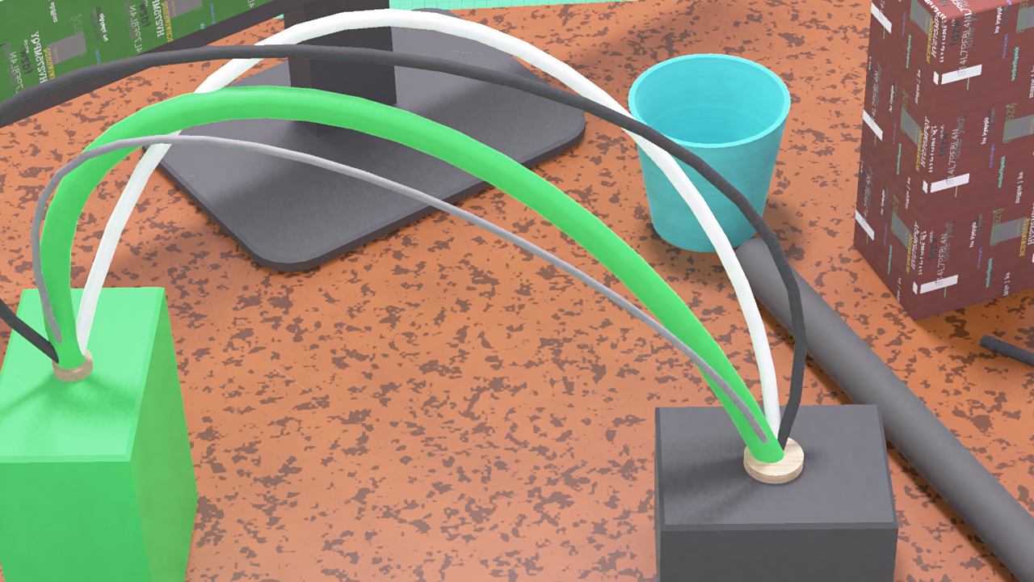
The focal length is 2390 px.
**For this image, determine the depth of the cup at 711,115. Report lengths in m.**
1.31

**What distance separates the monitor at 279,191 from the spot at 649,206, in m?**
0.21

**Judging from the image, how far is the spot at 487,135 from the cup at 711,115, in m?**
0.13

**which is deeper the spot at 996,508 or the monitor at 279,191**
monitor at 279,191

